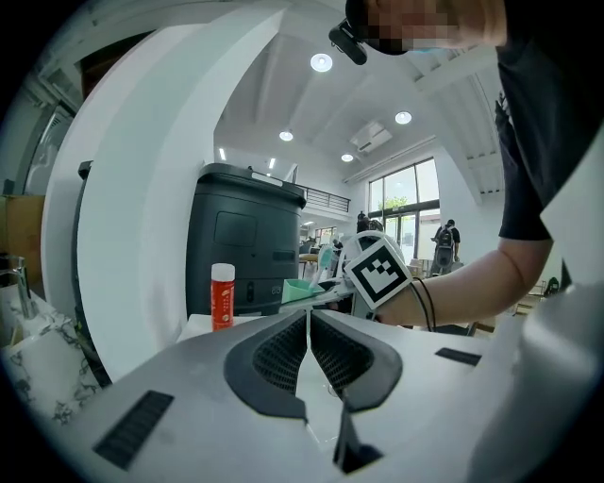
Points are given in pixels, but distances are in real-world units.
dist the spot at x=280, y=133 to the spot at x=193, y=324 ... 6.34m
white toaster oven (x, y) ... no white toaster oven visible
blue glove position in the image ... not in this picture
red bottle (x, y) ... x=222, y=296
